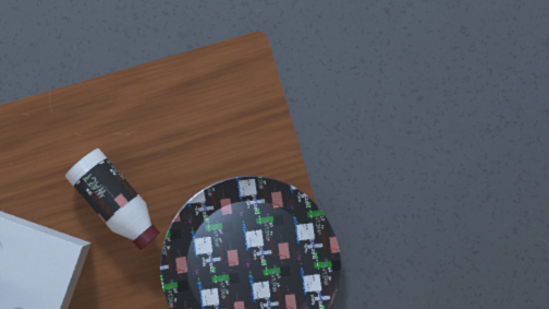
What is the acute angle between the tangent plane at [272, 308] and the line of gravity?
about 90 degrees

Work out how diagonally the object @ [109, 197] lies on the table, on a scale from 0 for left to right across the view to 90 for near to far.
about 49 degrees

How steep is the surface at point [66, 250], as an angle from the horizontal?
about 0 degrees

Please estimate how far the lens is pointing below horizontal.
about 89 degrees

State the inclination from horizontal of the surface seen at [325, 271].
about 23 degrees

